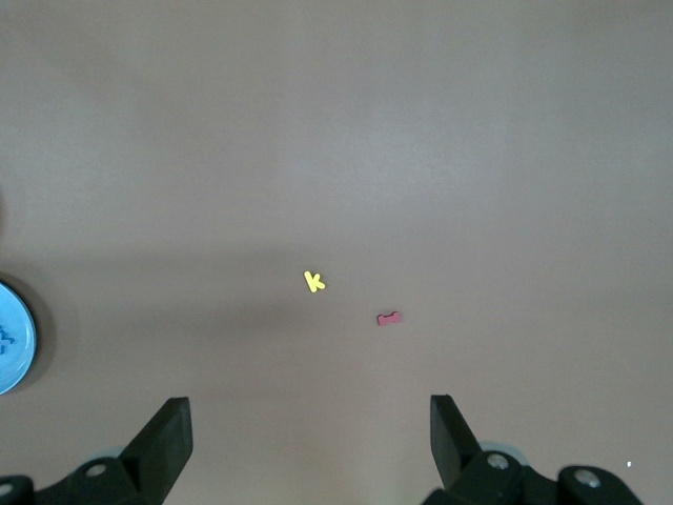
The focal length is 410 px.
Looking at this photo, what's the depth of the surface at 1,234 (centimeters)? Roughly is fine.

Somewhere near 60 centimeters.

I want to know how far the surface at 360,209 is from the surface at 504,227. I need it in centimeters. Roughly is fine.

Around 22 centimeters.

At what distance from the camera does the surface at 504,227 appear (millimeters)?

Maybe 610 millimeters.

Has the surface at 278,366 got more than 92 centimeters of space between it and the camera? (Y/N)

N

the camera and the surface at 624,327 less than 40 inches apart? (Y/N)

Y

